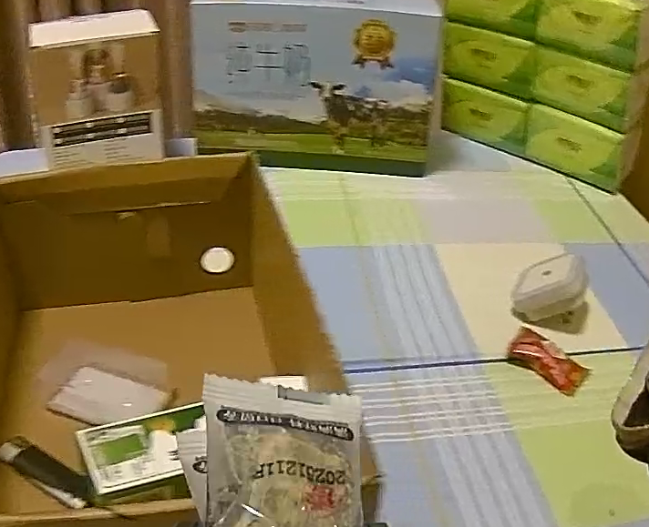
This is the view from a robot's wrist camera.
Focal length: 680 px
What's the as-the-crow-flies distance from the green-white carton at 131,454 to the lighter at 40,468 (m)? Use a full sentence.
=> The distance separating the green-white carton at 131,454 and the lighter at 40,468 is roughly 0.075 m.
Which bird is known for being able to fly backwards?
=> The hummingbird can fly backwards.
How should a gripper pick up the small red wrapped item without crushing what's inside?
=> Pinch it gently by the wrapper's end.
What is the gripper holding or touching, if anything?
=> Apparently a clear packet with printed text.
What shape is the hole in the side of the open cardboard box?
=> The hole is round.
